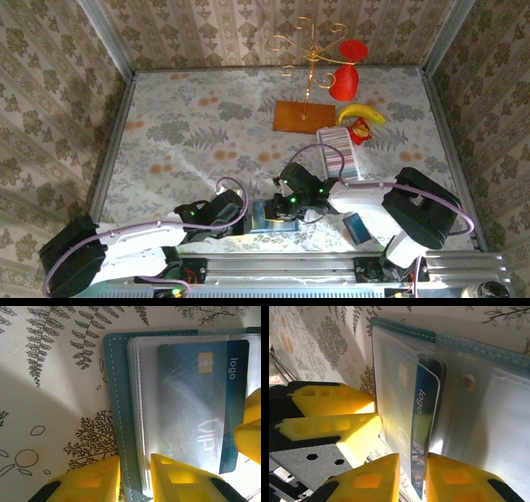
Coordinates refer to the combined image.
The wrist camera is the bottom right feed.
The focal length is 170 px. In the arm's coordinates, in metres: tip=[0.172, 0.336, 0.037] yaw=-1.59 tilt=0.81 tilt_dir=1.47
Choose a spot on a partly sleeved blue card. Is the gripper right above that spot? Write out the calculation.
Partly sleeved blue card: pixel (424, 409)
Spot straight below the gripper: (436, 444)
Gap right in the picture ≈ 0.001 m
Gap up in the picture ≈ 0.029 m
Picture right, in the arm's axes = (cos(yaw), sin(yaw)) = (cos(-1.59), sin(-1.59)) = (-0.019, -1.000)
Picture up, in the arm's axes = (-sin(yaw), cos(yaw)) = (1.000, -0.019)
Move = gap right * picture right + gap up * picture up = 0.001 * (-0.019, -1.000) + 0.029 * (1.000, -0.019) = (0.029, -0.002) m
New position = tip + move = (0.172, 0.336) + (0.029, -0.002) = (0.201, 0.334) m
Length of the move = sqrt(0.029^2 + (-0.002)^2) = 0.029 m
Lined up (within 0.02 m)? 0.029 >= 0.02, so no
